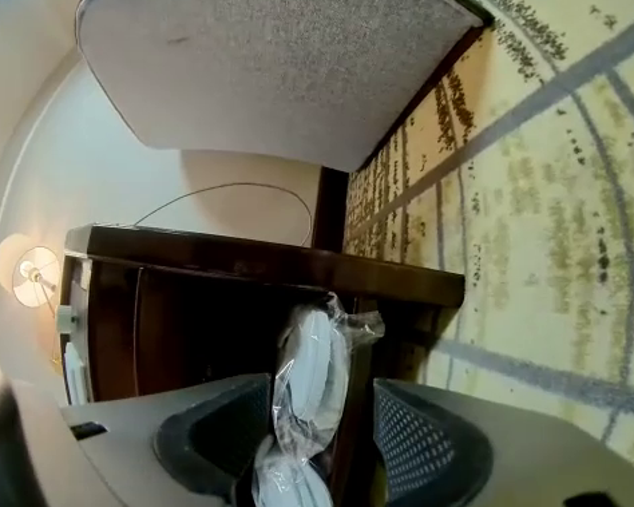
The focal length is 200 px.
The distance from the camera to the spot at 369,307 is 168 mm.
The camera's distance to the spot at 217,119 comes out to 439 mm.
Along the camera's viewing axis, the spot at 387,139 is 443 mm out.
